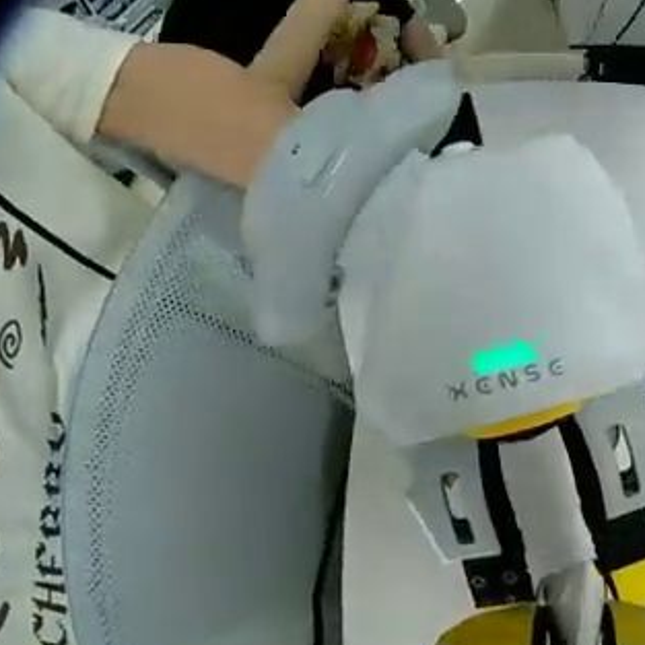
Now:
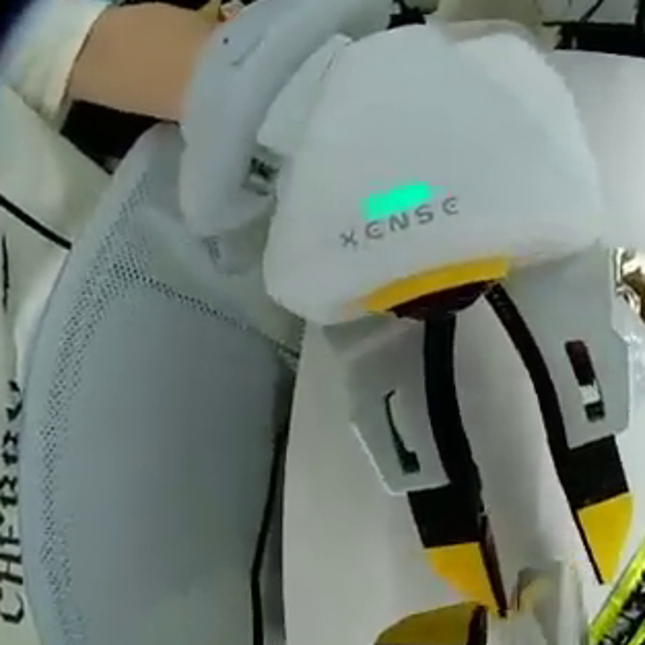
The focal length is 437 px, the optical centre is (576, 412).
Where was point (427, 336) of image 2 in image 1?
moved
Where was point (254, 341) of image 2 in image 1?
[308, 378]
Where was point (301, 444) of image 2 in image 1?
[363, 480]
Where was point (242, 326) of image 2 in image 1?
[293, 358]
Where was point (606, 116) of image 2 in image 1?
out of view
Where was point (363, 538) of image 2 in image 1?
[428, 574]
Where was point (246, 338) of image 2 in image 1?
[298, 371]
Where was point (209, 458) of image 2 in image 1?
[262, 491]
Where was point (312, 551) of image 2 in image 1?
[373, 585]
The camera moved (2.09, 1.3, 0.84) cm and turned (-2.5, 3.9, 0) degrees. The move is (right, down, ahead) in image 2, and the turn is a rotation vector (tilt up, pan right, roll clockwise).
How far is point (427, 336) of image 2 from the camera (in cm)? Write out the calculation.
Match in image 1: it moved, so can't triangulate
Depth by eye ≈ 12.3 cm
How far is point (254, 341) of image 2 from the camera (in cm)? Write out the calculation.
Match in image 1: (308, 378)
Lens distortion: too large to triangulate
Depth by eye ≈ 28.0 cm
